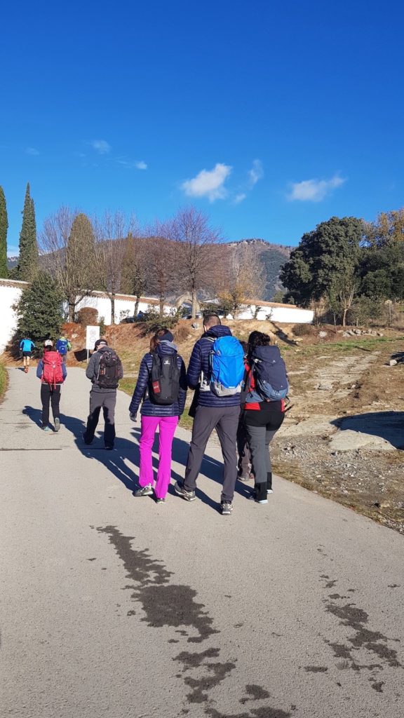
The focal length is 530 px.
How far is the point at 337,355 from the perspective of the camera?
21.8 meters

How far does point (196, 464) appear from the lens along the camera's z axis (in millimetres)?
5898

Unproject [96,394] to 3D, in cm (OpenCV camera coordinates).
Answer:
(-176, 59, 891)

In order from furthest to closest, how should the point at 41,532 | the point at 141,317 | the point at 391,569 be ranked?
1. the point at 141,317
2. the point at 41,532
3. the point at 391,569

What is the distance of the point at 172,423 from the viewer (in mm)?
6051

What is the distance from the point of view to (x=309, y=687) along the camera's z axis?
275 cm

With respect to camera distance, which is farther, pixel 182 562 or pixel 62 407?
pixel 62 407

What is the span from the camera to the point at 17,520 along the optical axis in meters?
5.32

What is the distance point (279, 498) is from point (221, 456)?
243 centimetres

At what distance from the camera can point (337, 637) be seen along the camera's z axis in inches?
127

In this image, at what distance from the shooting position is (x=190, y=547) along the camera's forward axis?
15.2 ft

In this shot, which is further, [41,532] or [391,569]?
[41,532]

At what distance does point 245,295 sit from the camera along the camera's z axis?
4822 centimetres

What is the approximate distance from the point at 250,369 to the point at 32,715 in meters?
4.21

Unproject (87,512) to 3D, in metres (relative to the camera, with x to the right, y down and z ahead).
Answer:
(-1.21, 1.62, 5.62)

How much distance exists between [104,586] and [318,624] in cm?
153

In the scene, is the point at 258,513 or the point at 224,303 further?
the point at 224,303

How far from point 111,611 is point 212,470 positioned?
4142 mm

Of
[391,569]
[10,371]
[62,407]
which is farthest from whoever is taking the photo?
[10,371]

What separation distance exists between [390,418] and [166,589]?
313 inches

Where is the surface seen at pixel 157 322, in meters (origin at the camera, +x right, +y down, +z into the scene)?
(-2.69, -2.18, 32.12)

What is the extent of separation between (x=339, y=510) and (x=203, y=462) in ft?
8.98

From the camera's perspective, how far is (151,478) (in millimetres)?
6281
